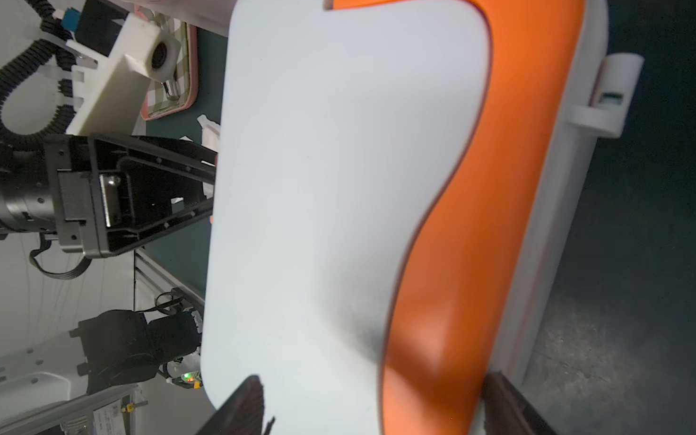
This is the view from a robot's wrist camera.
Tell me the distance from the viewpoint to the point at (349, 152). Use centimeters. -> 10.4 centimeters
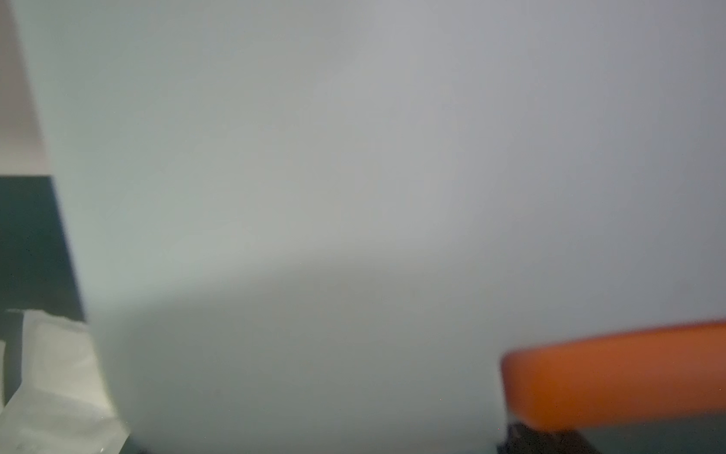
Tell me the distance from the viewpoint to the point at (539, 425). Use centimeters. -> 7.2 centimeters
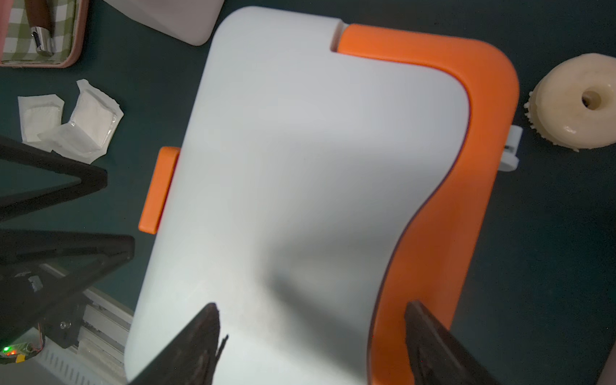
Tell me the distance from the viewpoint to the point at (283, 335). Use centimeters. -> 12.0 centimeters
